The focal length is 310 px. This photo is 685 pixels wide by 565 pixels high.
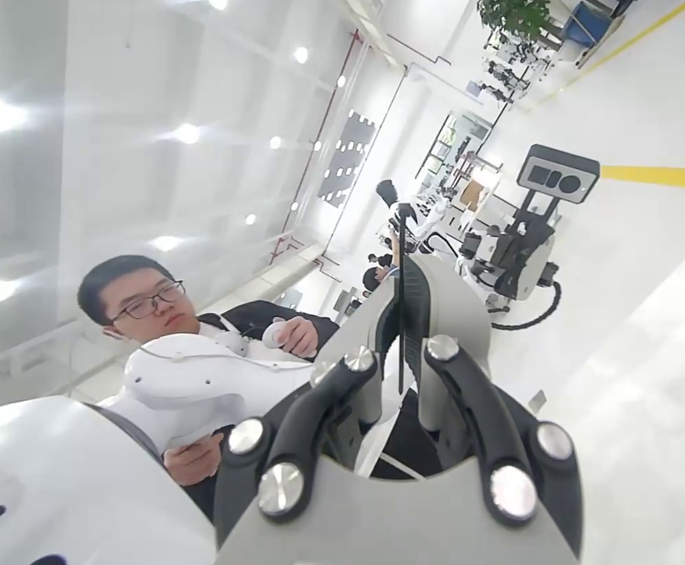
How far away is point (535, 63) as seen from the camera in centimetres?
488.4

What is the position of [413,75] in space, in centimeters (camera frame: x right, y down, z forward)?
(164.6, -470.7, 656.8)

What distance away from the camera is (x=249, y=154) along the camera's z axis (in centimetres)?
610.8

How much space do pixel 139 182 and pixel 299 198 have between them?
11.728 ft

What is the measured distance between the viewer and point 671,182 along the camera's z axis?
1.297 metres

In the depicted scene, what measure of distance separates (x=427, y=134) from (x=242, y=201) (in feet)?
14.514

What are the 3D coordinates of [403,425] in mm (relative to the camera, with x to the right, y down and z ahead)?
(161, 364, 764)

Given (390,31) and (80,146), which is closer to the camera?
(80,146)

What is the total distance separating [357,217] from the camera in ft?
26.507

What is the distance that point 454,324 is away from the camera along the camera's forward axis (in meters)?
0.094

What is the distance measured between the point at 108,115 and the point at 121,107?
180 millimetres

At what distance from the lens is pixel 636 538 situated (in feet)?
0.929

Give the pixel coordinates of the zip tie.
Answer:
(401, 230)

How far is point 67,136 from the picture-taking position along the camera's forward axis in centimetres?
411.2

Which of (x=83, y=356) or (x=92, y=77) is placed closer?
(x=92, y=77)

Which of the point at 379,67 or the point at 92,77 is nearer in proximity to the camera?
the point at 92,77

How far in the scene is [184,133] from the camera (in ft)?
16.568

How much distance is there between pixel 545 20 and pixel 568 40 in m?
0.441
